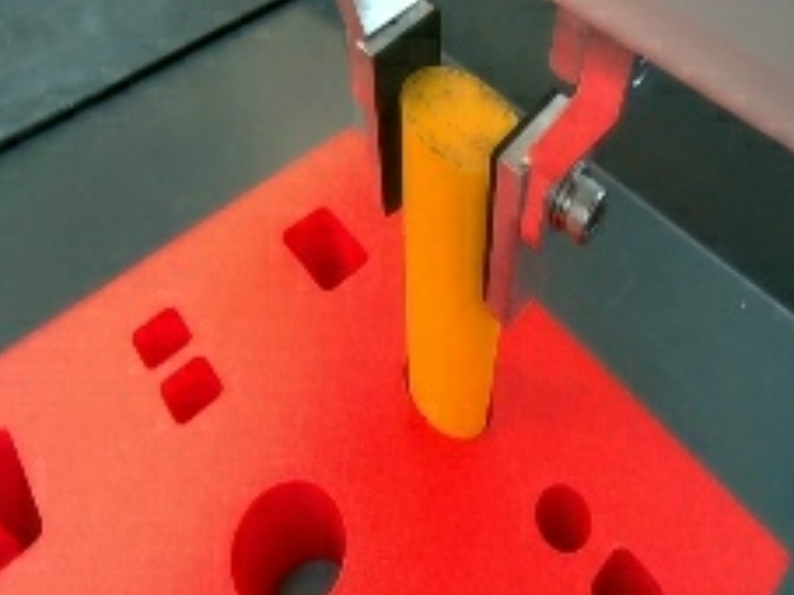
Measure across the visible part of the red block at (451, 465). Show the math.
Physical span ≈ 22.9 cm
Opposite edges: (22, 465), (701, 465)
Apparent span = 701 − 22 = 679 px
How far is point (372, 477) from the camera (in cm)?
18.2
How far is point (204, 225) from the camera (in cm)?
23.8
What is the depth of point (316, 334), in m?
0.210
